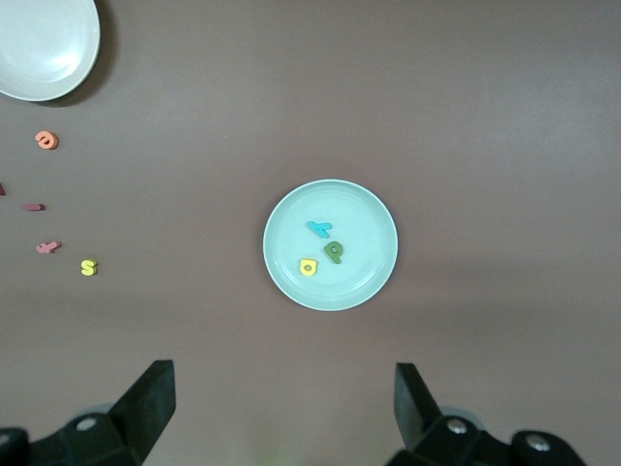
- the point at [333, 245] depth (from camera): 57.2 cm
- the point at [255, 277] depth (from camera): 59.1 cm
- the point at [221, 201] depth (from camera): 57.0 cm
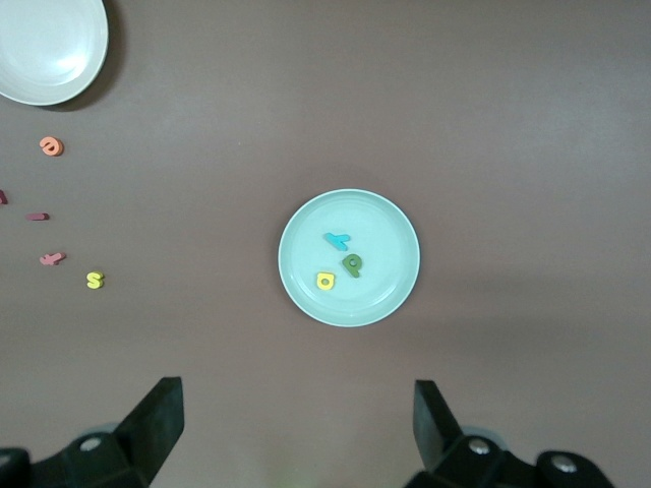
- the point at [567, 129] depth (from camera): 53.9 cm
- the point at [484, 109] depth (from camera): 53.7 cm
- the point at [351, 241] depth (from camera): 56.9 cm
